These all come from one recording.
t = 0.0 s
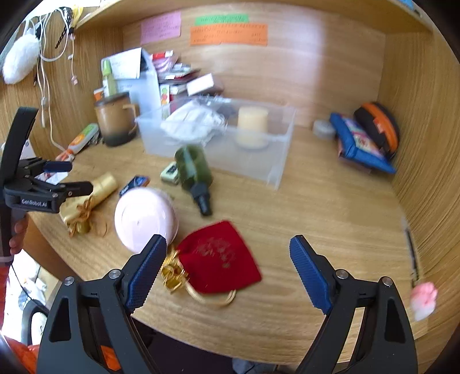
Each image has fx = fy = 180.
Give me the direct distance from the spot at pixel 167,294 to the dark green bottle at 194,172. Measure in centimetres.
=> About 14 centimetres.
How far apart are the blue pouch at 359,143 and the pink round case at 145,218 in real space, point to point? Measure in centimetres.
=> About 35 centimetres.
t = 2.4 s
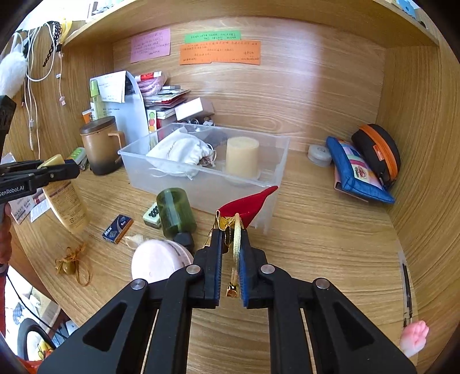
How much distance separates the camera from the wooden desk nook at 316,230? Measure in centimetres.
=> About 23 centimetres.
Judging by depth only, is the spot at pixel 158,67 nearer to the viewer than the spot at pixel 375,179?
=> No.
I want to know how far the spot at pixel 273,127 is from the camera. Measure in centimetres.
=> About 42 centimetres.
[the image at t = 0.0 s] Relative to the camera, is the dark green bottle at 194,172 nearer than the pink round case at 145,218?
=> No.
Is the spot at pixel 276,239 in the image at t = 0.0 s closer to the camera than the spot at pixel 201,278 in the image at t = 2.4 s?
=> No.
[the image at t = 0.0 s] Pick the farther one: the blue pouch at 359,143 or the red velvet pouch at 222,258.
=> The blue pouch.
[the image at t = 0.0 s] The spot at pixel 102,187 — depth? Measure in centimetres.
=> About 21 centimetres.
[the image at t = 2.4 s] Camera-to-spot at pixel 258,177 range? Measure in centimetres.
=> About 31 centimetres.
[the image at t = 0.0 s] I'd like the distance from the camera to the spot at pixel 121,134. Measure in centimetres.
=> About 33 centimetres.
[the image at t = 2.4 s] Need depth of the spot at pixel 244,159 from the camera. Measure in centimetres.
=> About 27 centimetres.
